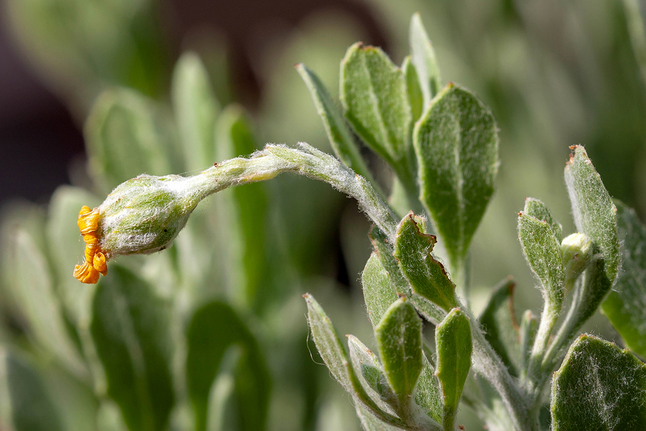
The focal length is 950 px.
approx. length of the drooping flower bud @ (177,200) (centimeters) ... 2.7
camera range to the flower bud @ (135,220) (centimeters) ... 9.5
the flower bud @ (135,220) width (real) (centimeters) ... 0.7
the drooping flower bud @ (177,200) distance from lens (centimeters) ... 9.5
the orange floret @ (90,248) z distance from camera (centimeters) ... 9.6
